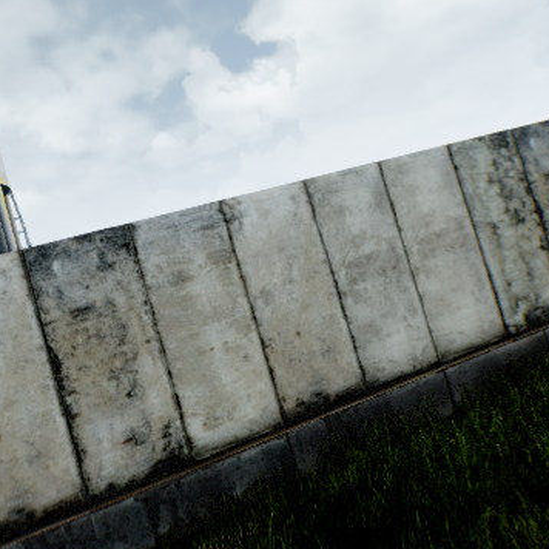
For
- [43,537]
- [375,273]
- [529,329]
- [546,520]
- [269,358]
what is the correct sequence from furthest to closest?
1. [529,329]
2. [375,273]
3. [269,358]
4. [43,537]
5. [546,520]

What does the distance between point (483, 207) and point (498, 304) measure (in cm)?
144

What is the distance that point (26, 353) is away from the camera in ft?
17.1

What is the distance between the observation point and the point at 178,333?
588cm

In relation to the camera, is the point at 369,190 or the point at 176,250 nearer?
the point at 176,250

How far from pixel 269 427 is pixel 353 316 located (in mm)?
1822

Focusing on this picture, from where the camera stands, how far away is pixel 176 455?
19.0ft

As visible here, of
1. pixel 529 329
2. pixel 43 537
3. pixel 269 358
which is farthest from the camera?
pixel 529 329

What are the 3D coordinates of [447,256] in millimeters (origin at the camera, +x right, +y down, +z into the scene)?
(2425, -275, 7452)

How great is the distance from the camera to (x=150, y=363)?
18.8ft

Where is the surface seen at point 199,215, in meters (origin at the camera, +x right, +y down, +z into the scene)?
(-0.95, -0.75, 6.07)

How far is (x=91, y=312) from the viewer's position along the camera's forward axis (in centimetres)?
551

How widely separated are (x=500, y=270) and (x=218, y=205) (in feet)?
14.4

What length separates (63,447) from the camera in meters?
5.32

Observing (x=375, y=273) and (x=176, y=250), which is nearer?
(x=176, y=250)

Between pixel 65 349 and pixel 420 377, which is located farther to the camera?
pixel 420 377

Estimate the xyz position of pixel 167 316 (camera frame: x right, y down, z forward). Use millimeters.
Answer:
(-1304, 504, 5846)

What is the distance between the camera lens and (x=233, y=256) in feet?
20.4

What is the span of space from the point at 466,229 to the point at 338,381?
9.82ft

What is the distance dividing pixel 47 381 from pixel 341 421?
366cm

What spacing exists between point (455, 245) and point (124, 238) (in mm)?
4728

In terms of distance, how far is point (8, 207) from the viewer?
23.3 metres

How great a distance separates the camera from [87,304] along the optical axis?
5.49 m
